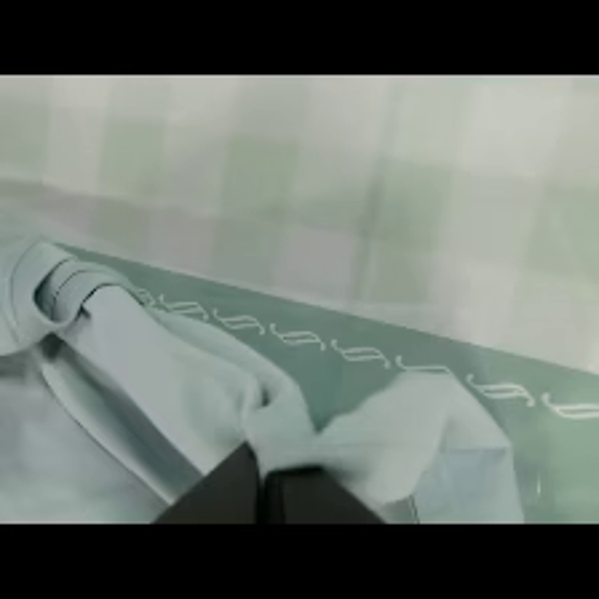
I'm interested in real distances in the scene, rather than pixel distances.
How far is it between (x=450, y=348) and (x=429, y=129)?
0.11 metres

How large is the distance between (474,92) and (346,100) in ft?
0.20

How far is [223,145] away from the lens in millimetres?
334

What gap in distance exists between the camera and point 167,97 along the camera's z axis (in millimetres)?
342

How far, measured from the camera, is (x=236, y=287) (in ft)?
1.12

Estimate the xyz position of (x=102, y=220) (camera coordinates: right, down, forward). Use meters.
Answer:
(-0.095, -0.068, 0.371)

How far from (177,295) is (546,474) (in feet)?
0.70

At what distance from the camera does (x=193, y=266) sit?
0.35 meters

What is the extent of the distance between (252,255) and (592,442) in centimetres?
19.2

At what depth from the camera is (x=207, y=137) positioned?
337mm

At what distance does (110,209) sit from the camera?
368 mm

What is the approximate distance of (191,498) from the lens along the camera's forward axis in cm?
14.3

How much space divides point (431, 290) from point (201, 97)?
0.16 meters

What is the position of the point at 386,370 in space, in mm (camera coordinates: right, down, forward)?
(65, 19, 315)

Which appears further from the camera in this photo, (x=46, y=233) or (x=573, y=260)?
(x=46, y=233)

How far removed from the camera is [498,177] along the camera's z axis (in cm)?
28.5

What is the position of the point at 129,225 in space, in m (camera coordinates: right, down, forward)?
(-0.078, -0.064, 0.365)

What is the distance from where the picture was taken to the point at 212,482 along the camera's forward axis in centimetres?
15.3

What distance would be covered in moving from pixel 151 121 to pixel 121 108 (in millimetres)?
21
